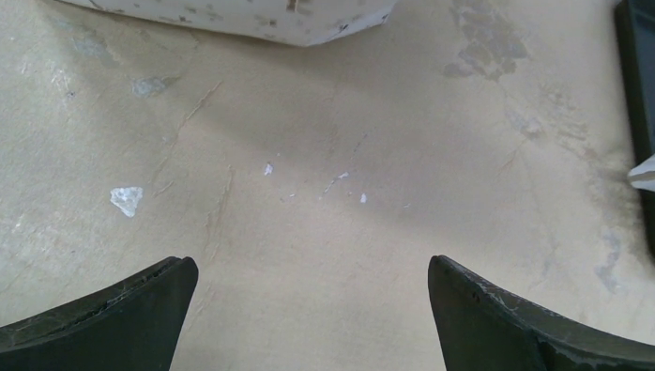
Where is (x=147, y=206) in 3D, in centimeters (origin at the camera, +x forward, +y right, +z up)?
(22.9, -10.2, -1.2)

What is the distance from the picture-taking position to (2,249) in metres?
0.197

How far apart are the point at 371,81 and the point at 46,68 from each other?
0.209 metres

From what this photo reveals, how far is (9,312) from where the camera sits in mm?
193

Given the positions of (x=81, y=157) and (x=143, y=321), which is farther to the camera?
(x=81, y=157)

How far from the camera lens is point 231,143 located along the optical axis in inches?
10.13

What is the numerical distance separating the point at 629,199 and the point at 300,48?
0.377m

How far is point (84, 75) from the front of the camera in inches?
9.06

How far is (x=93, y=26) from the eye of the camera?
23.8 cm

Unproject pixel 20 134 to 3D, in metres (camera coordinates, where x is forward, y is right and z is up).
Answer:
(0.211, -0.161, 0.027)

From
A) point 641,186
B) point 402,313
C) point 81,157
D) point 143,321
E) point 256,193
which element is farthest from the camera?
point 641,186

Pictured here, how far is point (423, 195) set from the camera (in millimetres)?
310

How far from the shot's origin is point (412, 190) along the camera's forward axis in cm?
30.7

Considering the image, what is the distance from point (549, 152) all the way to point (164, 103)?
13.34 inches

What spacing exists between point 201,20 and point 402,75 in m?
0.160

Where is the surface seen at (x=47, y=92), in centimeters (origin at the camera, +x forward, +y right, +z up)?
(22.0, -15.3, 5.1)

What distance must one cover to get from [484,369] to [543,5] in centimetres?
44.8

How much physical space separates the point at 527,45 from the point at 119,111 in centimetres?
37.4

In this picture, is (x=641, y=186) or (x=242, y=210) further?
(x=641, y=186)

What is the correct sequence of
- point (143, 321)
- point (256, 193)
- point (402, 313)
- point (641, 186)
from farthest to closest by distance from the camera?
point (641, 186)
point (402, 313)
point (256, 193)
point (143, 321)

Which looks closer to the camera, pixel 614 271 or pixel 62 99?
pixel 62 99

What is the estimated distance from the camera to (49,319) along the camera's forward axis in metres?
0.084

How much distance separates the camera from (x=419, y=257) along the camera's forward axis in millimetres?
297
